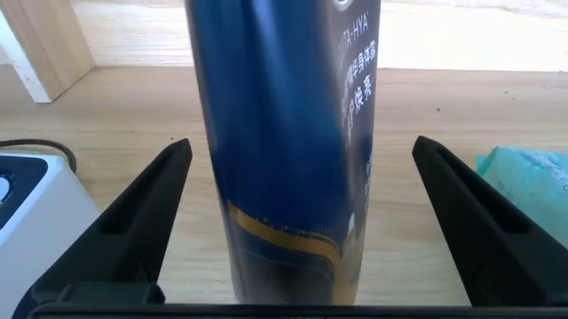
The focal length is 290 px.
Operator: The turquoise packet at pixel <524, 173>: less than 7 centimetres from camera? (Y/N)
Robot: N
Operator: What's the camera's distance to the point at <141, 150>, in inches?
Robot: 10.0 inches
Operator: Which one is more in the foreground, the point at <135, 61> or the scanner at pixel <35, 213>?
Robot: the scanner at pixel <35, 213>
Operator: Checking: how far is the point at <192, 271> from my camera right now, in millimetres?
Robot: 170 millimetres
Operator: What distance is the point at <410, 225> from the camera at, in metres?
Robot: 0.202 metres
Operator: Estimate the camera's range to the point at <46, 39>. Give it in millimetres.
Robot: 305 millimetres
